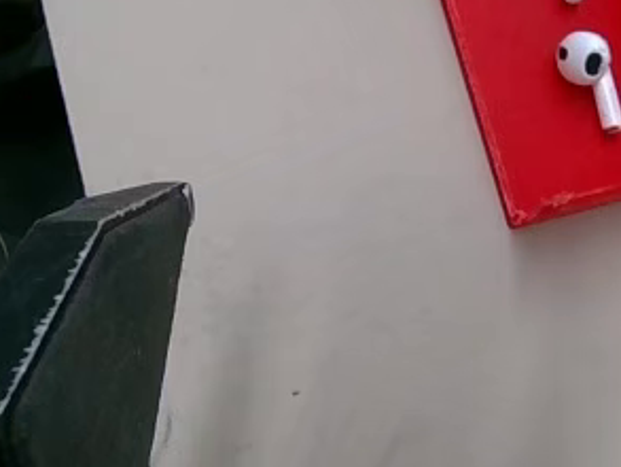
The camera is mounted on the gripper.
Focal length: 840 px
Query: If you stretched a string from the point at column 399, row 90 straight to the red tray @ column 465, row 41, how long would it be? Tell me briefly.
Result: I get 24 millimetres.
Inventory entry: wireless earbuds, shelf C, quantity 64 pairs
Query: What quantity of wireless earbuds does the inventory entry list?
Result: The entry lists 64 pairs.
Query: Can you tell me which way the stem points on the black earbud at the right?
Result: The earbud there is white rather than black, and its stem points downward and slightly to the right in the view.
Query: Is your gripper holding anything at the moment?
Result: No, nothing is seen in my gripper's grasp.
Query: Tell me the distance from the viewpoint to the red tray @ column 465, row 41. Tell me briefly.
Result: About 230 millimetres.
Query: Estimate the distance that separates the point at column 291, row 291 and the point at column 469, row 96. Tell me briefly.
Result: Best guess: 74 millimetres.
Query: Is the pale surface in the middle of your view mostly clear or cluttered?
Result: It is mostly clear, with just a tiny dark speck and some faint marks.
